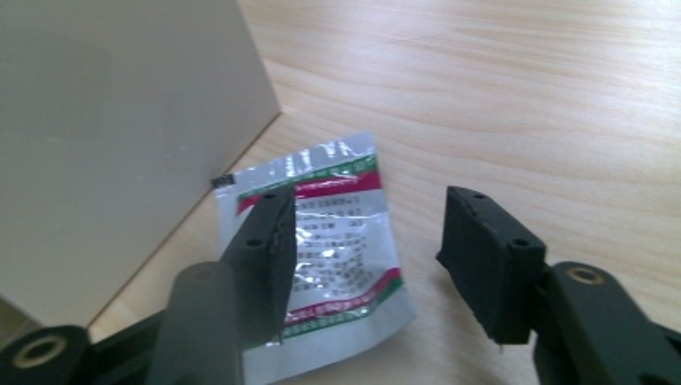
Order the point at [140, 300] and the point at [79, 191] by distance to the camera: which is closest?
The point at [79, 191].

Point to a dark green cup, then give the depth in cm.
I can't find the dark green cup in this picture.

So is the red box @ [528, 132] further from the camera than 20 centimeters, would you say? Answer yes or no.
This image doesn't seem to have a red box in it.

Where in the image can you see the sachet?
[338, 241]

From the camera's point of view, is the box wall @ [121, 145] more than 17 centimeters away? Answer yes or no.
No.

